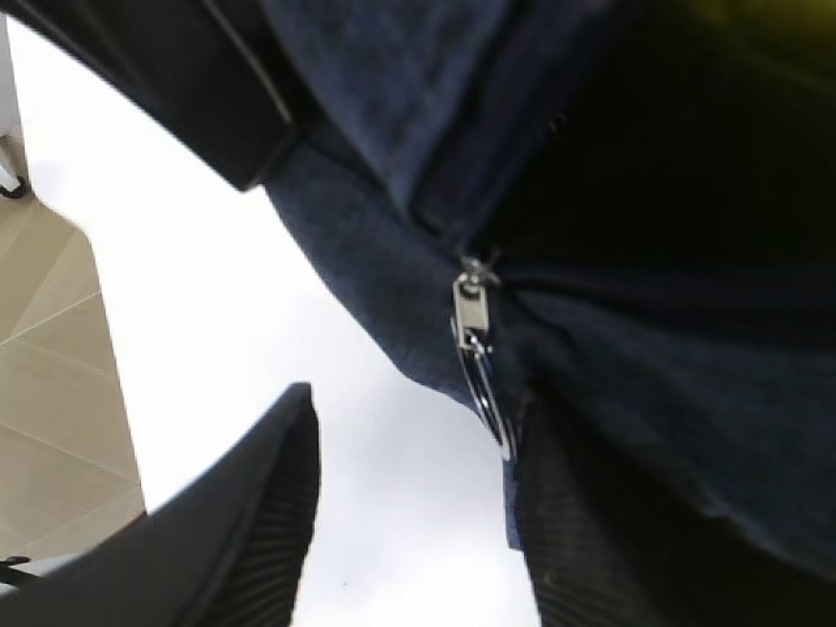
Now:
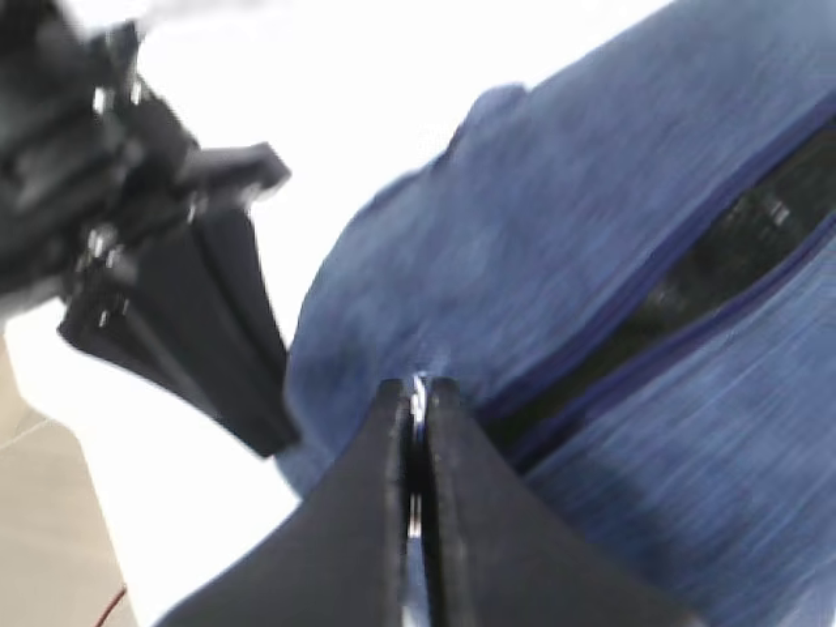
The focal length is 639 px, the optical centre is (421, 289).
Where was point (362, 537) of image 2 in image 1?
on the gripper
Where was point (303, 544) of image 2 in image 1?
on the gripper
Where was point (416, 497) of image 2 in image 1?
on the gripper
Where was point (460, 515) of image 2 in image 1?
on the gripper
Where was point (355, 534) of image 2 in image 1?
on the gripper
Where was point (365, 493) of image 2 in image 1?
on the gripper
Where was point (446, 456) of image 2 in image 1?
on the gripper
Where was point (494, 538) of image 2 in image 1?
on the gripper
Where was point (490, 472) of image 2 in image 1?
on the gripper
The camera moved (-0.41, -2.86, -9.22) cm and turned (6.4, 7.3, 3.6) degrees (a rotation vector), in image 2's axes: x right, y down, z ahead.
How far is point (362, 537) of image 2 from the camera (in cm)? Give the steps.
Match in image 1: it moves with the camera, so can't triangulate
Estimated depth ≈ 7.1 cm
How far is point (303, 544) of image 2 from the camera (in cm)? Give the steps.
Match in image 1: it moves with the camera, so can't triangulate
Estimated depth ≈ 7.0 cm
